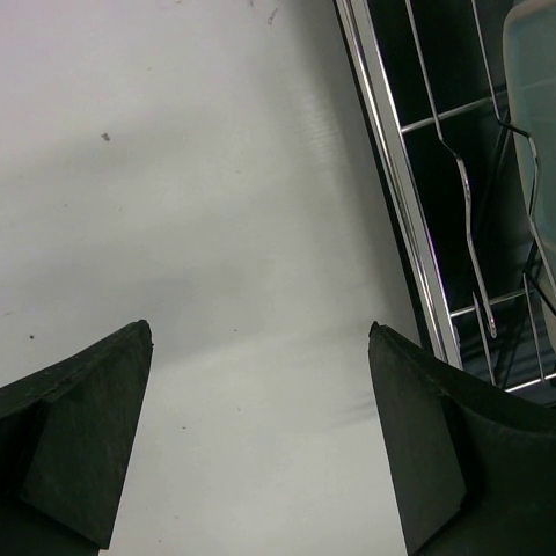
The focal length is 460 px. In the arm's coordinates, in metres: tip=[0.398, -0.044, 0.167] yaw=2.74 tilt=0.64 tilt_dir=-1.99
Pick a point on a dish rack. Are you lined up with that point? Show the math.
Dish rack: pixel (429, 72)
Going straight down, the gripper lands at: (266, 251)
Offset right in the image ≈ 0.085 m
Offset up in the image ≈ 0.100 m
Image right, in the arm's axes = (cos(yaw), sin(yaw)) = (cos(2.74), sin(2.74)) = (-0.920, 0.391)
Image up, in the arm's axes = (-sin(yaw), cos(yaw)) = (-0.391, -0.920)
Move = offset right · image right + offset up · image up = 0.085 · (-0.920, 0.391) + 0.100 · (-0.391, -0.920) = (-0.117, -0.059) m
Goal = tip + move = (0.398, -0.044) + (-0.117, -0.059) = (0.281, -0.103) m
Length of the move = √((-0.117)² + (-0.059)²) = 0.131 m
Lined up (within 0.02 m)? 0.131 ≥ 0.02, so no
